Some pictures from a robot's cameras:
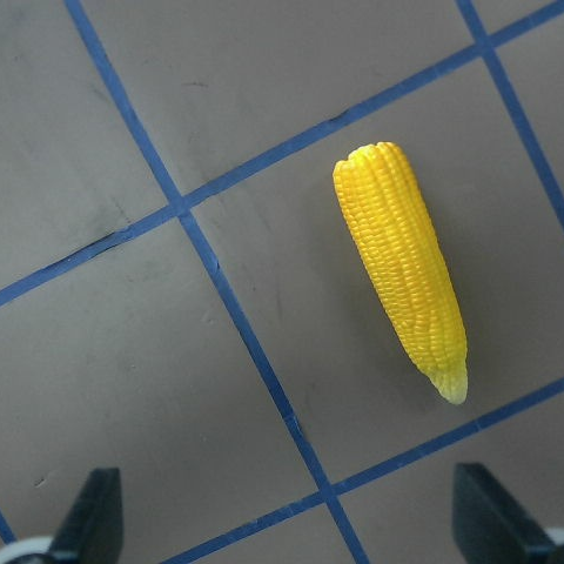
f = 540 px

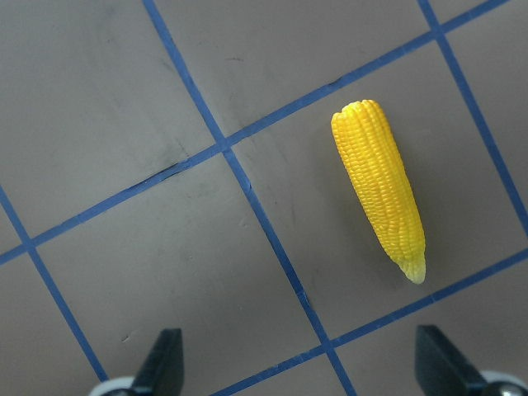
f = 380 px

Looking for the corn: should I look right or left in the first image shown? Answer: right
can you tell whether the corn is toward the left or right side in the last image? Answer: right
